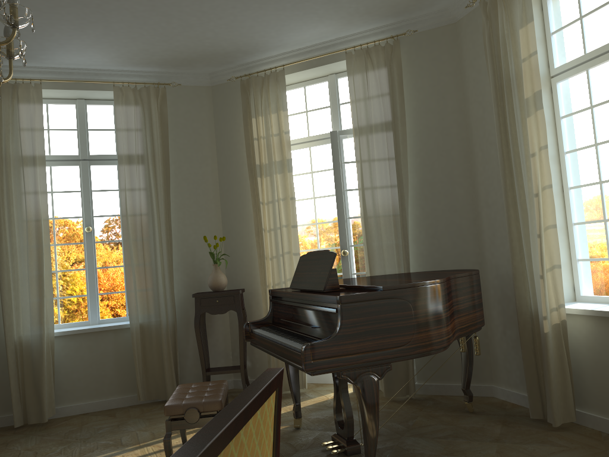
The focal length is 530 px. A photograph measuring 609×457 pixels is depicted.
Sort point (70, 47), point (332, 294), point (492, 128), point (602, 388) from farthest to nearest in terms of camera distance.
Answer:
point (70, 47) → point (492, 128) → point (602, 388) → point (332, 294)

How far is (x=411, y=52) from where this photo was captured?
5.17m

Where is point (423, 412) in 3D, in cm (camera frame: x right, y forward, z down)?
(101, 449, 157)

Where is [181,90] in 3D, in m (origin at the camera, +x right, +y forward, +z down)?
(-1.41, 6.05, -1.58)

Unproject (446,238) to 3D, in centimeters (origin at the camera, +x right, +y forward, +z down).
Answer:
(134, 500, 10)

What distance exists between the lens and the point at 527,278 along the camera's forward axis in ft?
13.5

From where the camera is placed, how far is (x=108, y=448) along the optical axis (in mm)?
4241

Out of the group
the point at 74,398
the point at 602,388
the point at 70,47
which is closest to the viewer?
the point at 602,388

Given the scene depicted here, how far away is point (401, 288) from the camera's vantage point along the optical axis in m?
3.18

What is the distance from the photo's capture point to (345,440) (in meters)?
3.72

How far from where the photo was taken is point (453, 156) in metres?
4.98

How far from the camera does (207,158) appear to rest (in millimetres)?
6087

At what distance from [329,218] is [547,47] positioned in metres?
2.67

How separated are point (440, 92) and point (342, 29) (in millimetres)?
1147

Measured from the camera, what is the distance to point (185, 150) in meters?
6.01

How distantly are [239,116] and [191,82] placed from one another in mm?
694

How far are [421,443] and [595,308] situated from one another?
156cm

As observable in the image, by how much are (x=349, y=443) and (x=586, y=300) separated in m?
2.17

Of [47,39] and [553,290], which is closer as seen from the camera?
[553,290]

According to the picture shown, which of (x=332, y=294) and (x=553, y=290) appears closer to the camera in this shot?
(x=332, y=294)

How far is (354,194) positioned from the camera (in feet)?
18.0

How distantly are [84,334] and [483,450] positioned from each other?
4025mm
